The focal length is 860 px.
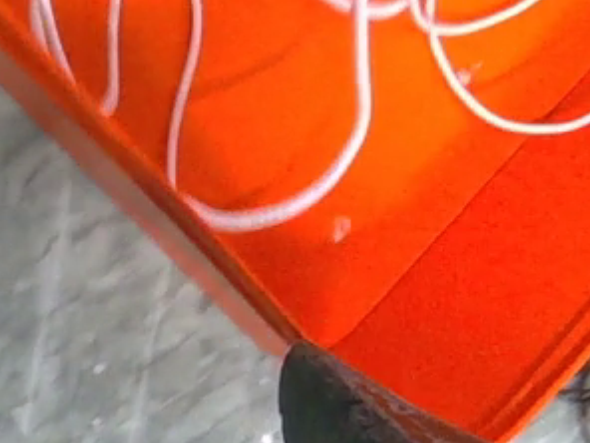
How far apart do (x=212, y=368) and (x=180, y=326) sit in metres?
0.02

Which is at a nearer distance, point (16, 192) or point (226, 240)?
point (16, 192)

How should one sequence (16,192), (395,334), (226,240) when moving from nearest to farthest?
(16,192) < (226,240) < (395,334)

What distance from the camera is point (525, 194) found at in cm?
23.6

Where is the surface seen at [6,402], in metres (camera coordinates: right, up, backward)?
(-0.066, -0.042, -0.189)

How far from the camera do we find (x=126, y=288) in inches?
7.79

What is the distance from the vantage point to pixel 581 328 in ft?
0.66

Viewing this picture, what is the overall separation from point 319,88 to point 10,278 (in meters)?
0.08

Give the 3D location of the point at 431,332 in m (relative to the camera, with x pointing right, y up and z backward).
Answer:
(0.032, -0.027, -0.222)

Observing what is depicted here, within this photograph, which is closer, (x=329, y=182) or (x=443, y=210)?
(x=329, y=182)

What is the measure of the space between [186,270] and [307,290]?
0.114 feet

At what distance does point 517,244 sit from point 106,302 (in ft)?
0.33

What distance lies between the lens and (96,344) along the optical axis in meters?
0.20

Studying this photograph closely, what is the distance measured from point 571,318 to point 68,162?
0.375 ft

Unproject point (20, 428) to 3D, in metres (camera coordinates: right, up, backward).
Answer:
(-0.064, -0.049, -0.193)

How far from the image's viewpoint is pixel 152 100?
18.4cm

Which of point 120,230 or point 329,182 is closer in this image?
point 120,230

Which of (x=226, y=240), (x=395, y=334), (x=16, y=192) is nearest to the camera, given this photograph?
(x=16, y=192)

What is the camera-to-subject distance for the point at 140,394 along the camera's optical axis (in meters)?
0.21

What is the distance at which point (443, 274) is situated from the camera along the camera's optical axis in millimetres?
232

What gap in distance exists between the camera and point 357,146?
0.22 meters

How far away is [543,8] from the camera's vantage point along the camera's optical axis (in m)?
0.24
